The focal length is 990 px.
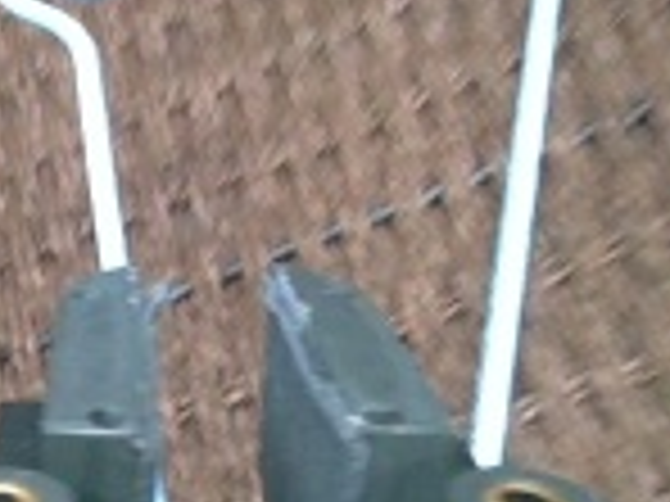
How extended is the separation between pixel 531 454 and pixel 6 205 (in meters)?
0.138

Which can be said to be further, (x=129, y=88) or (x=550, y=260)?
(x=129, y=88)

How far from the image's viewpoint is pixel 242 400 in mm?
221

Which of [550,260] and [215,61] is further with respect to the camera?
[215,61]

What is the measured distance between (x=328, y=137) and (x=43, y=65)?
0.081 m

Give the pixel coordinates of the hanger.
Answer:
(101, 137)

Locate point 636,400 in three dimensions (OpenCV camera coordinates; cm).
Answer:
(5.8, 3.0, 21.4)

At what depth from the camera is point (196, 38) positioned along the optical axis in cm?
25.8

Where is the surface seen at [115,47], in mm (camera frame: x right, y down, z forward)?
(-59, -55, 260)

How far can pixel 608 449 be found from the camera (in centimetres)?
21.1

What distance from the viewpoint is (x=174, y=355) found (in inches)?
8.96

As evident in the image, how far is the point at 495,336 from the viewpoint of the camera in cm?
22.1

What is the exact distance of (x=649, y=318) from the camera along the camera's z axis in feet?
0.722

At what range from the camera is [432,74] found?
246mm

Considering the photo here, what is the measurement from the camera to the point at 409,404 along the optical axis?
84mm

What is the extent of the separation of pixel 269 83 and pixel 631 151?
83 millimetres

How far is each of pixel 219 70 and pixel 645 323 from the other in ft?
0.378

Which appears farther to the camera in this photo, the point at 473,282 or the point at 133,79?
the point at 133,79
